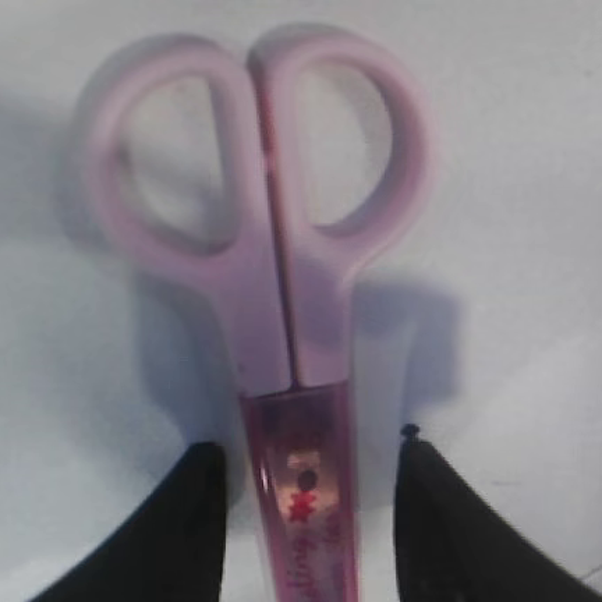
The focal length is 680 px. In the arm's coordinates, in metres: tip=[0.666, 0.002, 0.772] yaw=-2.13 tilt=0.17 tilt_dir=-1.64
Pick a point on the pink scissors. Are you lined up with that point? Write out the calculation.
Pink scissors: at (278, 286)
Where the gripper would land: (310, 488)
Gap right in the picture ≈ -0.005 m
Gap up in the picture ≈ 0.037 m
Picture right, in the arm's axes = (cos(yaw), sin(yaw)) = (cos(-2.13), sin(-2.13)) = (-0.531, -0.848)
Picture up, in the arm's axes = (-sin(yaw), cos(yaw)) = (0.848, -0.531)
Move = gap right × picture right + gap up × picture up = -0.005 × (-0.531, -0.848) + 0.037 × (0.848, -0.531) = (0.034, -0.015) m
Goal = tip + move = (0.666, 0.002) + (0.034, -0.015) = (0.700, -0.013) m
Length of the move = √(0.034² + (-0.015)²) = 0.037 m
Lined up (within 0.02 m)? 0.037 ≥ 0.02, so no
